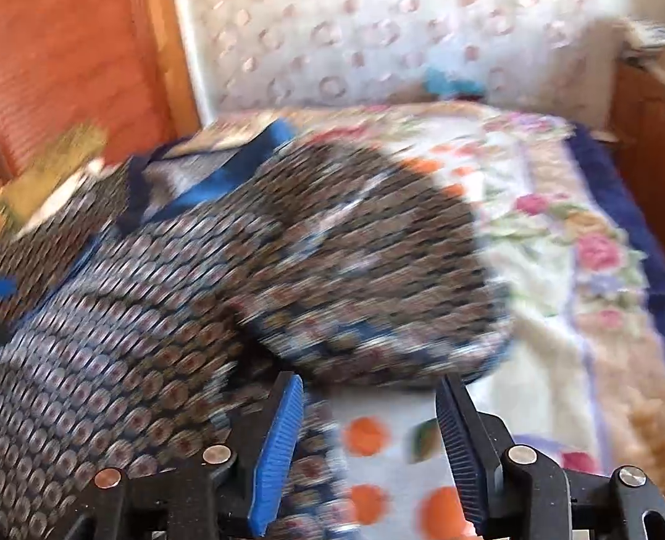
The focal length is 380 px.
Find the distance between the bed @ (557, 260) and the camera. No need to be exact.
Approximately 24 inches.
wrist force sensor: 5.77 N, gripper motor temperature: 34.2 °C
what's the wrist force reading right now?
5.77 N
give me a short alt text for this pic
a robot gripper facing a patterned garment laid out on a flowery bedspread.
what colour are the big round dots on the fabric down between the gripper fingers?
orange
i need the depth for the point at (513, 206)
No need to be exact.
Maybe 31 inches.
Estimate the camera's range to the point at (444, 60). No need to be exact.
Depth: 71 inches.
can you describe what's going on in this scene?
a patterned garment with blue trim is spread out on top of a floral cover, with a two-fingered gripper in front of it. behind it there's a pale wall with a ring-like pattern and a reddish-brown wooden surface off to the left. the picture is a bit blurry.
